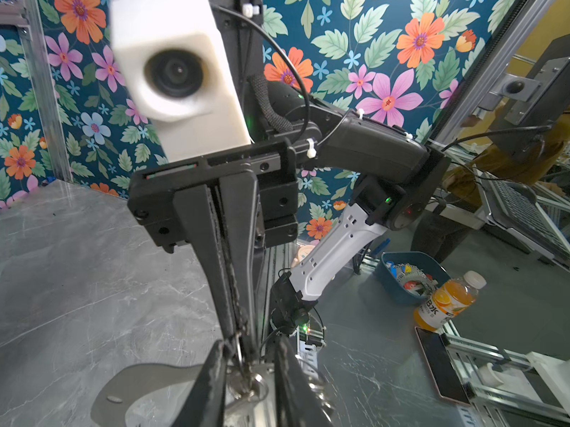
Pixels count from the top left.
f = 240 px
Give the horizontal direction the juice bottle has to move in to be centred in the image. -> left
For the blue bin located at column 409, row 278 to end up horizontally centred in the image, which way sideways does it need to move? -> left
